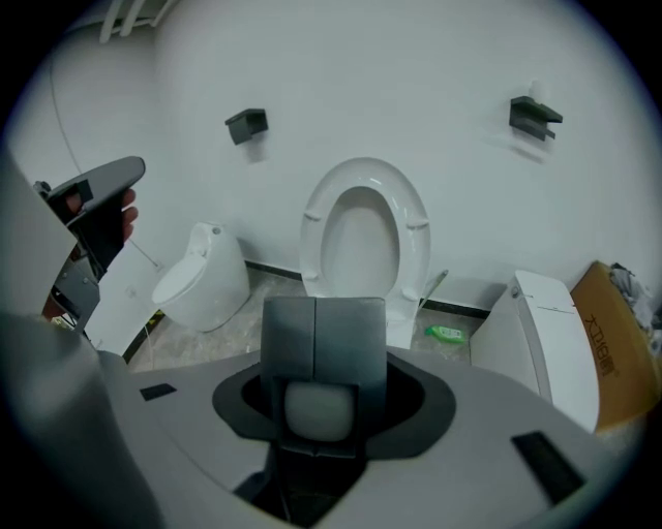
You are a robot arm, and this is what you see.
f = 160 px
Between point [439, 246] and point [266, 270], the more distant from the lens is point [266, 270].
Point [281, 273] sits deeper in the scene than point [467, 194], by 73.2 cm.
The estimated depth of point [430, 279] from the camera is 75.2 cm.
Going straight from point [266, 270] to point [281, 273] covers 16.7 cm.
